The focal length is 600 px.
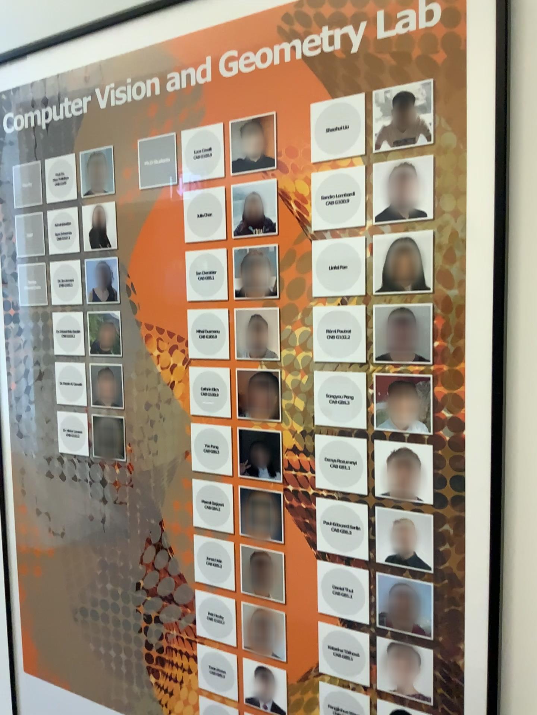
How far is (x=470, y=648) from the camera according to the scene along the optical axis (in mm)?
729

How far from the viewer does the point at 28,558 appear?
1.15 meters

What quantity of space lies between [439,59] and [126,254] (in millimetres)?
538

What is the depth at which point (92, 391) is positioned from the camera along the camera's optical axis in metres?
1.03

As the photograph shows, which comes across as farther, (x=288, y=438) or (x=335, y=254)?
(x=288, y=438)

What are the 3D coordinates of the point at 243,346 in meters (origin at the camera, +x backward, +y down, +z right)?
(-0.87, 0.00, -0.03)

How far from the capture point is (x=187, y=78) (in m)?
0.88

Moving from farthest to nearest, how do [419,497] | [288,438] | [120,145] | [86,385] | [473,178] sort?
1. [86,385]
2. [120,145]
3. [288,438]
4. [419,497]
5. [473,178]

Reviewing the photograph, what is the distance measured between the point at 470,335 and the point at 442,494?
20 cm

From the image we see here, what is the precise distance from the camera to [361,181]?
0.76 m

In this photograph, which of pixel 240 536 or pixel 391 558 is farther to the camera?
pixel 240 536

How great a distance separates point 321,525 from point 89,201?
0.64 meters

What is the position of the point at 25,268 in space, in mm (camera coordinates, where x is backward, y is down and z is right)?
(-1095, -150, -444)

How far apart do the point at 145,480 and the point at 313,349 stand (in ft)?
1.24

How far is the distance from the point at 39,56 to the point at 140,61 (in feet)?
0.82

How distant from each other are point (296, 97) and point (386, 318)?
0.32m

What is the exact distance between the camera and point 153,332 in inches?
37.2

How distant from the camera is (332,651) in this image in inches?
32.7

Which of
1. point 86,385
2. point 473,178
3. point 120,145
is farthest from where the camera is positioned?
point 86,385

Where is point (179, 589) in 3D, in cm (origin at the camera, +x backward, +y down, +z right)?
(-96, 39, -14)

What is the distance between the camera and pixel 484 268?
0.70 meters

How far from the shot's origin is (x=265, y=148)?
83 cm
